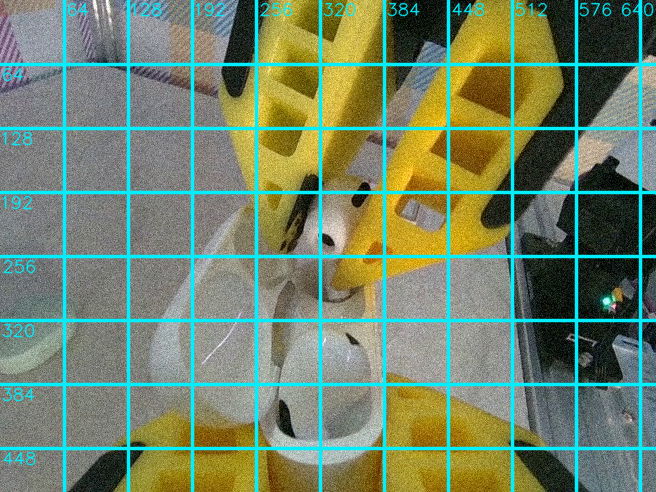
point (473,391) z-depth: 32.3 cm
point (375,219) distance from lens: 8.0 cm
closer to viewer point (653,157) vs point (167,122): point (653,157)
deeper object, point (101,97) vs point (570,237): point (101,97)
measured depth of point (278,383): 6.8 cm
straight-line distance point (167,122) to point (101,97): 12.4 cm
